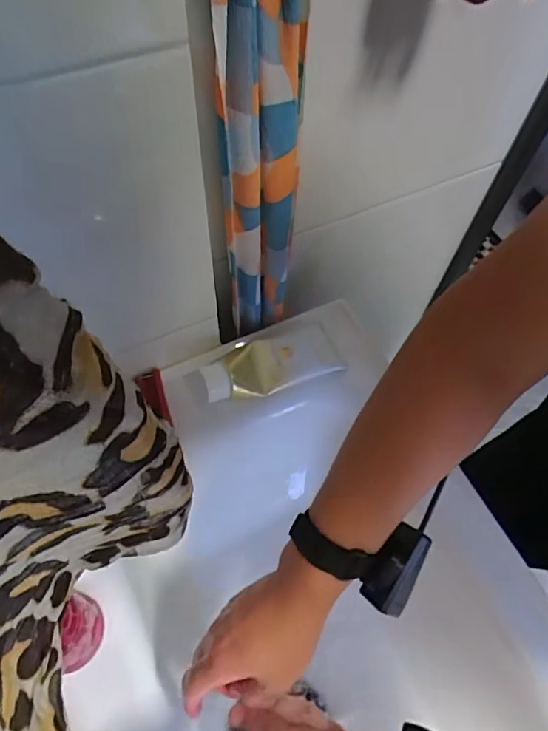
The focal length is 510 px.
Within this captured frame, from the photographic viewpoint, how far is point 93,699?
1.539 ft

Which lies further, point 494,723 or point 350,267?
point 350,267

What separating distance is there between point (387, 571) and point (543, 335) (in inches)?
8.38

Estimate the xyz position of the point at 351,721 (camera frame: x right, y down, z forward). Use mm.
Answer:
(86, 396, 564)

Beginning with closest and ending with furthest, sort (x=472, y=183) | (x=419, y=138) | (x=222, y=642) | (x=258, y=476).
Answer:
(x=222, y=642) < (x=419, y=138) < (x=258, y=476) < (x=472, y=183)

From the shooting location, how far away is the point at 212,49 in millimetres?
383

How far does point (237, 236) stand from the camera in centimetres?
50.9

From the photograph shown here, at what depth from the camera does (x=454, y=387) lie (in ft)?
1.103

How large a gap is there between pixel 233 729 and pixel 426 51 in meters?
0.644

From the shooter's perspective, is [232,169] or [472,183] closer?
[232,169]

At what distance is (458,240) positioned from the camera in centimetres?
80.0

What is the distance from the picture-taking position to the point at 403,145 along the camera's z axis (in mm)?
564

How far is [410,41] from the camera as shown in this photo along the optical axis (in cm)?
45.6

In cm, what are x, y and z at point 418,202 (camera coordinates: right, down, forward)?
(19.4, -21.9, 68.1)

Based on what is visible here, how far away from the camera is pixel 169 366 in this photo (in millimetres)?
604

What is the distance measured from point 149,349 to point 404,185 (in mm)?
373

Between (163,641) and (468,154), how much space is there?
69.8 centimetres

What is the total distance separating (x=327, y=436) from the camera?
64.0cm

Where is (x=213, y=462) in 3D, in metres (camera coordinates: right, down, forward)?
(-0.073, 0.117, 0.612)

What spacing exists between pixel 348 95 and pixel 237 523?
1.622 feet

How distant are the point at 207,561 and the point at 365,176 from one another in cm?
50.4

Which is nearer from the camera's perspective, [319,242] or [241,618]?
[241,618]

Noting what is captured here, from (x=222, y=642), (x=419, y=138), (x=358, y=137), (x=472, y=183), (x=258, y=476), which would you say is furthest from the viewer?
(x=472, y=183)
